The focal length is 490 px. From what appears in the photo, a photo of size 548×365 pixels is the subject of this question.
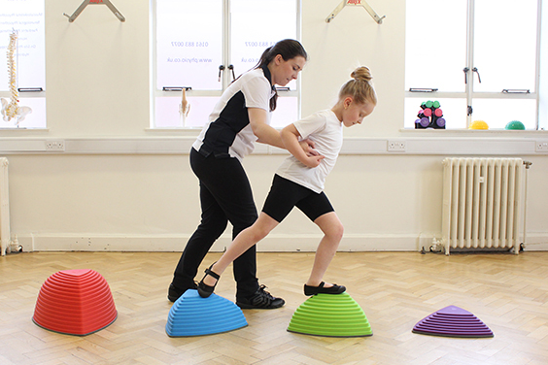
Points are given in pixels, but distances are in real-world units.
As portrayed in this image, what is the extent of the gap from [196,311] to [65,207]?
234cm

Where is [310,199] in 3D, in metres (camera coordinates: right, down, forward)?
(0.16, 0.08, 2.22)

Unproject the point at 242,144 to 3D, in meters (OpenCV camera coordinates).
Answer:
(-0.15, -0.18, 2.35)

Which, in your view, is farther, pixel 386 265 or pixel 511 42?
pixel 511 42

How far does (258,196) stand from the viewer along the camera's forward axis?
13.2 ft

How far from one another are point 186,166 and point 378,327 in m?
2.26

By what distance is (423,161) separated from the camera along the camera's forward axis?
160 inches

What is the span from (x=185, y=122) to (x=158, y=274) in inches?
54.8

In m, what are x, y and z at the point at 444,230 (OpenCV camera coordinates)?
(1.37, 0.39, 3.99)

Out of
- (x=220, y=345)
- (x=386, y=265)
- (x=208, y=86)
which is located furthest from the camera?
(x=208, y=86)

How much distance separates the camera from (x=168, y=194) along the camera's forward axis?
398 cm

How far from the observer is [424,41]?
13.9 ft

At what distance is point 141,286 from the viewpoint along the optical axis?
9.47 ft

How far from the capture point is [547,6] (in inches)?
166

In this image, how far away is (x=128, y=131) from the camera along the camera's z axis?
396 centimetres

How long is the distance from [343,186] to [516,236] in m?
1.43

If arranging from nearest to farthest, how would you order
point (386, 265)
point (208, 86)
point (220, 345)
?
point (220, 345)
point (386, 265)
point (208, 86)

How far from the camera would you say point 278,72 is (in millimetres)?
2272

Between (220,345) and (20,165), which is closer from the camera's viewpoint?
(220,345)

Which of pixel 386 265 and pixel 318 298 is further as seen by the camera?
pixel 386 265

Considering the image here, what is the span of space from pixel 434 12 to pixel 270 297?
3006mm

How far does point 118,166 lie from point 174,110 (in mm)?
661

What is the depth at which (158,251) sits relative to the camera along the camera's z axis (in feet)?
12.9
